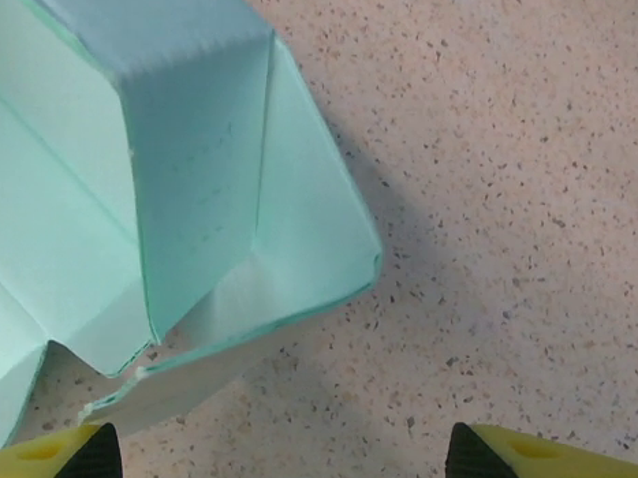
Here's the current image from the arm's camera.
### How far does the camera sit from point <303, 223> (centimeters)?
Approx. 10.9 centimeters.

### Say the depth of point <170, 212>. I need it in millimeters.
Approx. 93 millimeters.

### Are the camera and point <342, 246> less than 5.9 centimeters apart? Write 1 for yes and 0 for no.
0

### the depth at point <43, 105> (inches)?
Approx. 6.4 inches.

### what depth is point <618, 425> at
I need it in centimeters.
Approx. 23.9 centimeters.

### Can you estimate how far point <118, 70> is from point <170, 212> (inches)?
Approx. 1.2 inches.

